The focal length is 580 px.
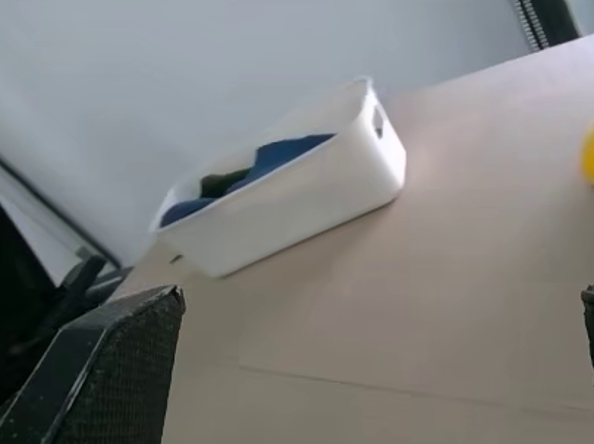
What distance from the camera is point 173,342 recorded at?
9.5 centimetres

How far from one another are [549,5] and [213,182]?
45.6 centimetres

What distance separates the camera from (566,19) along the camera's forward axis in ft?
2.274

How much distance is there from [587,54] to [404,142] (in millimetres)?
187

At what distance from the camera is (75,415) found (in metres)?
0.061

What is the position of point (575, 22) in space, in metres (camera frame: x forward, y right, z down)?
(0.694, 0.338, -0.242)

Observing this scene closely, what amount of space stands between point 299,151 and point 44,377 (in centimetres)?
50.3

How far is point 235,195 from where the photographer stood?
1.792 feet

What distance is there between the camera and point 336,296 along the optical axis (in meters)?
0.474

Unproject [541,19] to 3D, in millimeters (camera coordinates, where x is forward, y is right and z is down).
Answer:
(705, 300, -248)

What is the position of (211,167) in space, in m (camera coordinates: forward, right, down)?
(0.670, -0.096, -0.061)

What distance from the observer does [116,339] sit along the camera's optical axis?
0.240ft

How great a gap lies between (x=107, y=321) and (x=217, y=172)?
23.58 inches

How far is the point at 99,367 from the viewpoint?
67 millimetres

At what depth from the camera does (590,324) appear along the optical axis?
0.093m

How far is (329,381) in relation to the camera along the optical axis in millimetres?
400

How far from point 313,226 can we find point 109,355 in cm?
48.2
